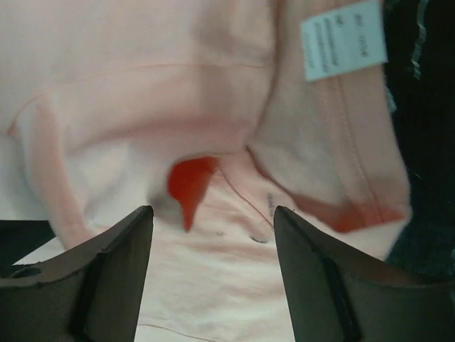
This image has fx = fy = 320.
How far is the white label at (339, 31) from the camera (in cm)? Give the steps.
Physical size ≈ 2.5 cm
Edges: (334, 9), (349, 71)
Apparent size = √((349 - 334)² + (71 - 9)²) = 64 px
Depth = focal length · physical size / apparent size = 320 · 2.5 / 64 = 12.5 cm
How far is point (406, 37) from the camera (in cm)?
12.8
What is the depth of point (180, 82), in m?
0.173
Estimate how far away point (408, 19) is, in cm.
12.6
